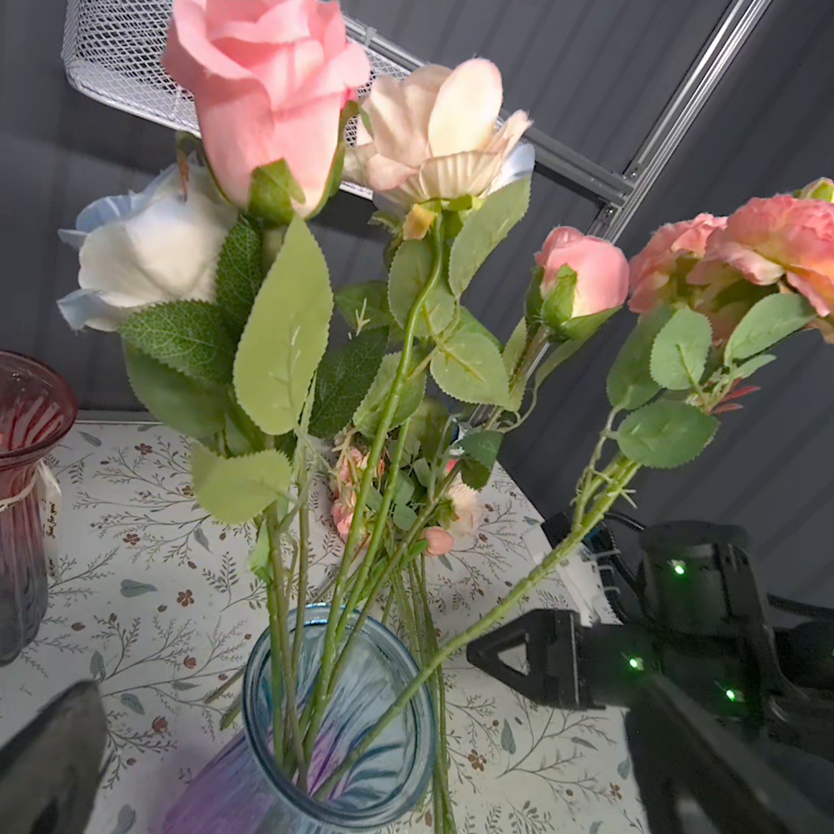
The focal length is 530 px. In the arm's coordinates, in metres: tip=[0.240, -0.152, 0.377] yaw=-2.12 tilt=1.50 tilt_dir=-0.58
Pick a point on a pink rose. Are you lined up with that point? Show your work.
Pink rose: pixel (264, 86)
Spot straight below the gripper: below the image
Gap right in the image ~ -0.057 m
Gap up in the image ~ 0.110 m
Image right, in the arm's axes = (cos(yaw), sin(yaw)) = (cos(-2.12), sin(-2.12)) = (-0.522, -0.853)
Image up, in the arm's axes = (-sin(yaw), cos(yaw)) = (0.853, -0.522)
Move = gap right * image right + gap up * image up = -0.057 * (-0.522, -0.853) + 0.110 * (0.853, -0.522) = (0.124, -0.009) m
New position = tip + move = (0.240, -0.152) + (0.124, -0.009) = (0.364, -0.161) m
Distance to move = sqrt(0.124**2 + (-0.009)**2) = 0.124 m
Lined up (within 0.02 m)? 0.124 >= 0.02, so no
